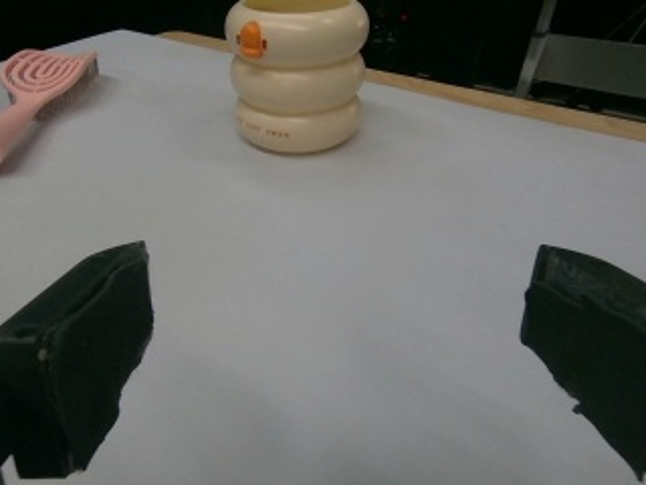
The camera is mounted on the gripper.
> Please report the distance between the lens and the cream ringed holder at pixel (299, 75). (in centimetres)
About 29.7 cm.
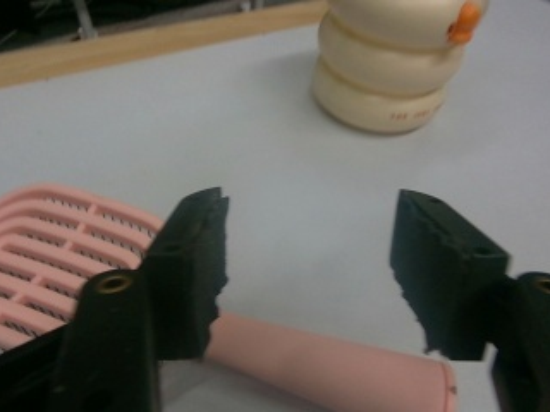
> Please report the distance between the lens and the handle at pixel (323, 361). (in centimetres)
About 13.9 cm.
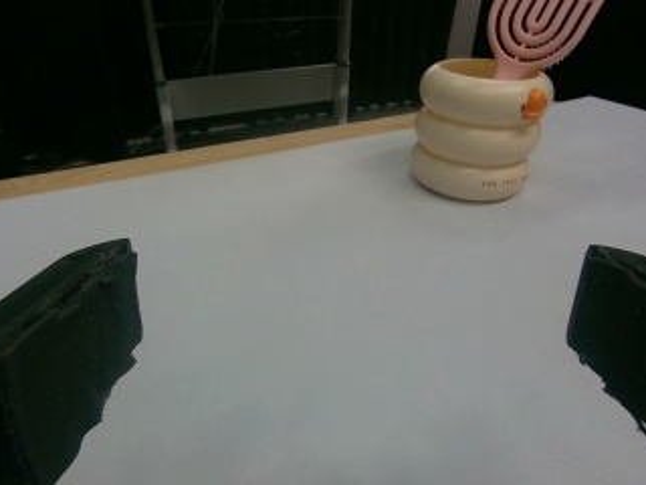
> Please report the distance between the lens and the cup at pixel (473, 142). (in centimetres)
About 34.1 cm.
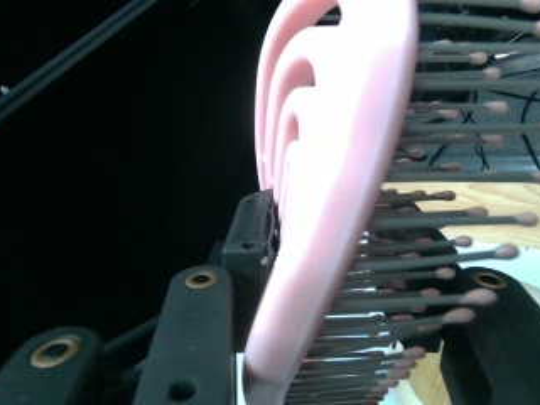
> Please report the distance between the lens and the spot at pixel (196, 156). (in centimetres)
About 128.3 cm.
